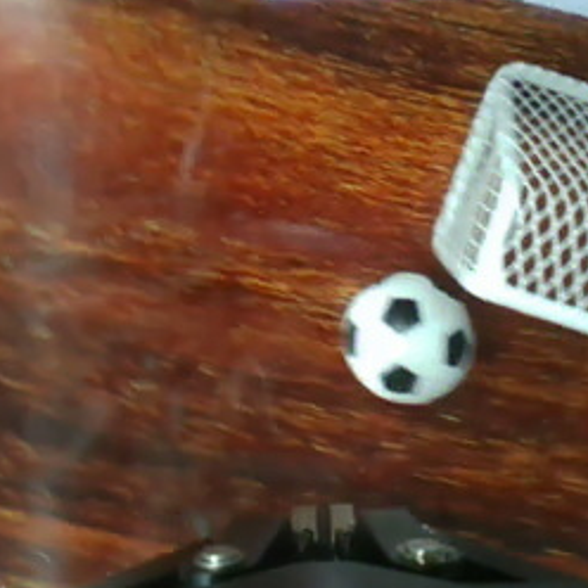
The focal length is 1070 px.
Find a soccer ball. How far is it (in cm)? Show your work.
Pixel: (411, 344)
Edges: (354, 302), (461, 380)
Apparent size = sqrt((461 - 354)^2 + (380 - 302)^2) = 132 px
Physical size ≈ 3.5 cm
Depth = focal length * physical size / apparent size = 1070 * 3.5 / 132 = 28.4 cm
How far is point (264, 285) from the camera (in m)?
0.311
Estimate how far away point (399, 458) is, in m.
0.319
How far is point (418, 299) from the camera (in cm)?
28.3
